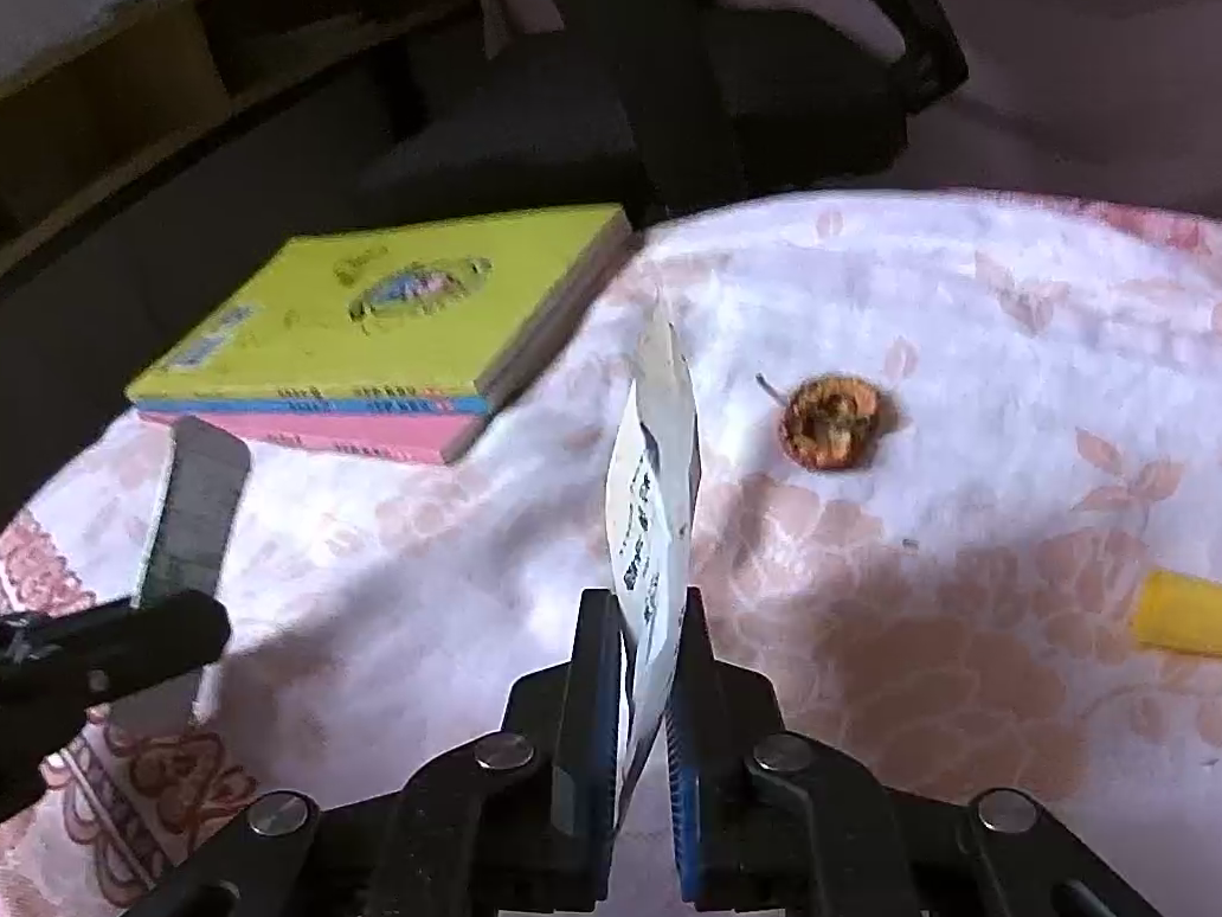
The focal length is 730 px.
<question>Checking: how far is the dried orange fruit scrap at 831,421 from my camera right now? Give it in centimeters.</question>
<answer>18.3 centimeters</answer>
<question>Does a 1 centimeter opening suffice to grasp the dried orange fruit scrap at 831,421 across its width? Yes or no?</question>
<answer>no</answer>
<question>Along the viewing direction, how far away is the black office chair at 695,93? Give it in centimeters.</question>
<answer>39.5 centimeters</answer>
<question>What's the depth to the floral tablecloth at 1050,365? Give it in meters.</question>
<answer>0.174 meters</answer>
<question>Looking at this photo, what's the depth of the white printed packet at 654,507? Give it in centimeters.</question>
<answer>9.9 centimeters</answer>
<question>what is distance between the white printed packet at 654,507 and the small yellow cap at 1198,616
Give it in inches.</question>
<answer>4.6 inches</answer>
